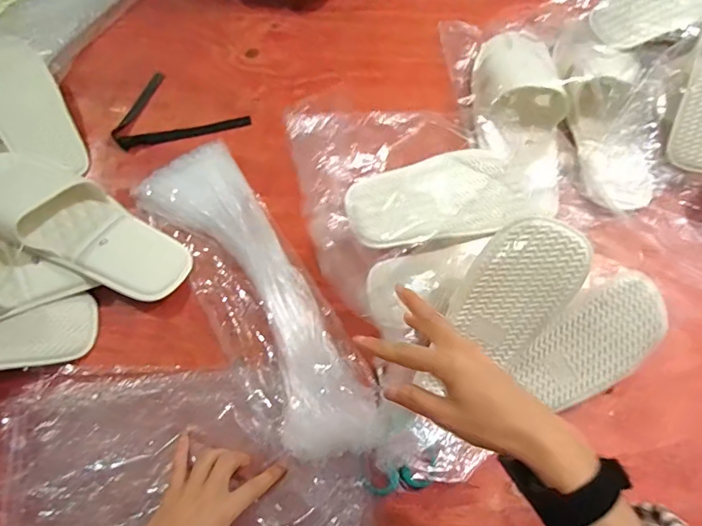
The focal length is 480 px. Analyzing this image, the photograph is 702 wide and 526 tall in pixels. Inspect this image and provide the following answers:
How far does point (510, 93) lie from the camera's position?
0.604m

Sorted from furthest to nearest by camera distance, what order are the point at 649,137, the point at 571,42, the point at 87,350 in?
1. the point at 571,42
2. the point at 649,137
3. the point at 87,350

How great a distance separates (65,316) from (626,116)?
712mm

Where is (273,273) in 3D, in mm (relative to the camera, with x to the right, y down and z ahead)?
(-90, 14, 553)

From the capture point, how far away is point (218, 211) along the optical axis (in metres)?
0.593

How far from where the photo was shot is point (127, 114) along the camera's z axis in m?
0.672

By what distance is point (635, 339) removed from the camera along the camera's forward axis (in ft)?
1.606

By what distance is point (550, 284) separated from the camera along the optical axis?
0.461 meters

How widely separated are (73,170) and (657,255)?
0.741 metres

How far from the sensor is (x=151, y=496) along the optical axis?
1.598 ft

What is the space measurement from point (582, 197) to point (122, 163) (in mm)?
600

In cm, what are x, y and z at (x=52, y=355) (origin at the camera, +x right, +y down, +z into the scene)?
(-33.3, 10.4, 53.1)

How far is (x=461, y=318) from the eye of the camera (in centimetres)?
47.7

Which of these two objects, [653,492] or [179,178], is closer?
[653,492]

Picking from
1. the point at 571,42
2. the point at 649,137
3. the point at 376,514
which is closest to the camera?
the point at 376,514

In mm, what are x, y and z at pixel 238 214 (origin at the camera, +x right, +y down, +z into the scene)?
(-136, -58, 587)

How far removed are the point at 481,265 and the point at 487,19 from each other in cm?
45.5

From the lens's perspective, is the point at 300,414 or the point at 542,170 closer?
the point at 300,414

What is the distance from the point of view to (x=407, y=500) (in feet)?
1.591

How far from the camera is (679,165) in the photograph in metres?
0.600

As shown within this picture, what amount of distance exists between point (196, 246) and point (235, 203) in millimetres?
73

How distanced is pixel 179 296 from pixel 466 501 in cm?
40.2

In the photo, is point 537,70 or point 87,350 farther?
point 537,70
